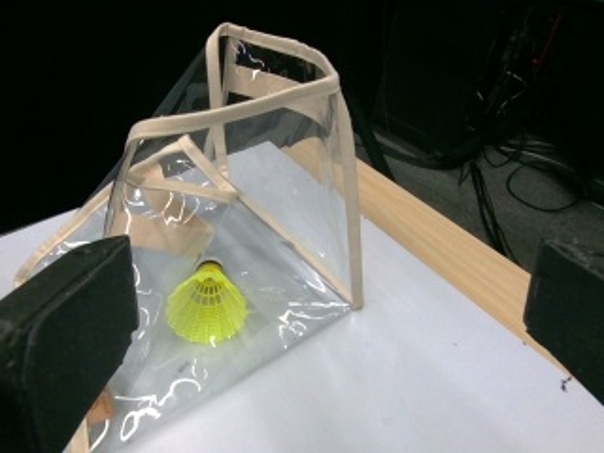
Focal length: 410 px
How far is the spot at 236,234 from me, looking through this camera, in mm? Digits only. 442
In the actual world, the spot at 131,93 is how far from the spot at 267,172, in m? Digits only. 0.877
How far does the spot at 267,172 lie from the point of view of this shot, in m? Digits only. 0.518
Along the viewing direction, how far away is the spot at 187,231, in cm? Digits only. 33.4
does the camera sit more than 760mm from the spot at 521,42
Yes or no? yes
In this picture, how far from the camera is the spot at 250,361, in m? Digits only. 0.332
